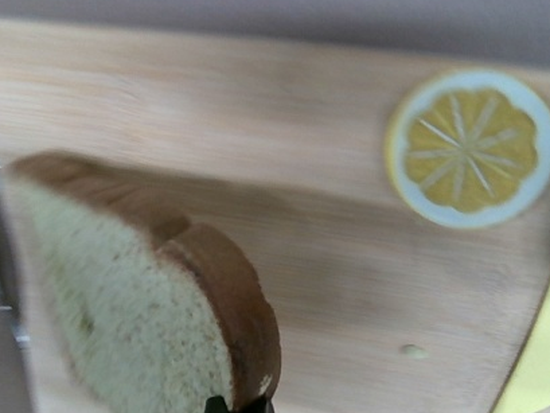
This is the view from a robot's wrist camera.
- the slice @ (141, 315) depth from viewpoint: 174 millimetres
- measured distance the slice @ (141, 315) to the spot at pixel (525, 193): 143 millimetres
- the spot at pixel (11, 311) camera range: 282 millimetres
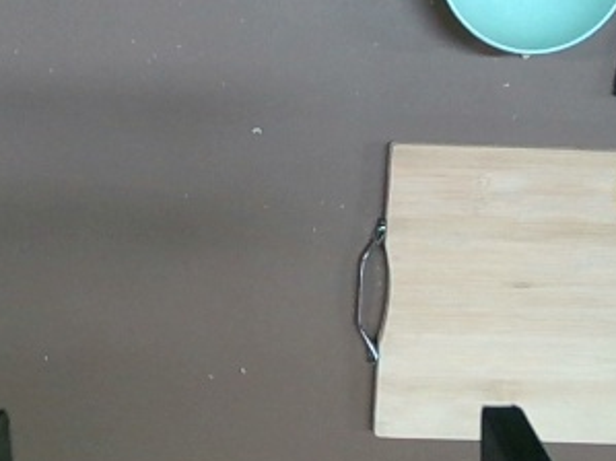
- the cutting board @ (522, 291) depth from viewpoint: 621 millimetres
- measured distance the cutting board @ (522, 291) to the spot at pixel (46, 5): 416 millimetres
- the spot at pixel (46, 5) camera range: 564 millimetres
